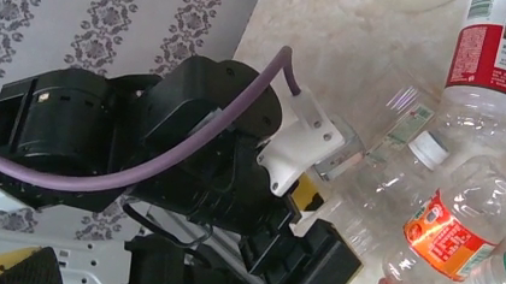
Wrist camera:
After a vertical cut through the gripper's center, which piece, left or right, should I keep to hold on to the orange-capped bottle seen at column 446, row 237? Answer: right
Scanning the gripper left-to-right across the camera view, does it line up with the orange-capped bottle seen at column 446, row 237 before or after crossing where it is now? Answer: after
